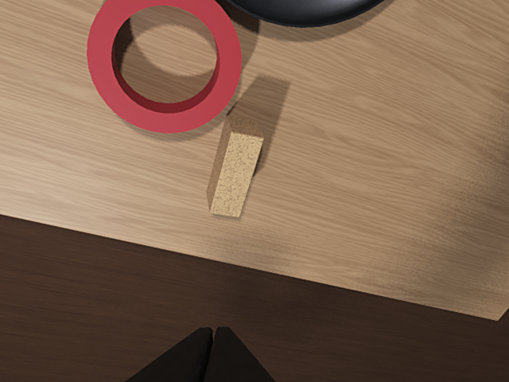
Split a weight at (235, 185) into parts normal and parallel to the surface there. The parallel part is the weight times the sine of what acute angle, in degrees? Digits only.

0

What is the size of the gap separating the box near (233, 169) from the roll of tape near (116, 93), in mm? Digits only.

13

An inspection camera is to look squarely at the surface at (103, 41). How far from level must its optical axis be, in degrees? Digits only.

90

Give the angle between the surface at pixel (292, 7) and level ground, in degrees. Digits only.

29

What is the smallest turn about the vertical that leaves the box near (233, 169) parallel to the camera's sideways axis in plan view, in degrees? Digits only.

74

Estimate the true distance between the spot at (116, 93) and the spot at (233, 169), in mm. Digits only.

104

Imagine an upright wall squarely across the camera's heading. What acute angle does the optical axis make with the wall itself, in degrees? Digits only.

32

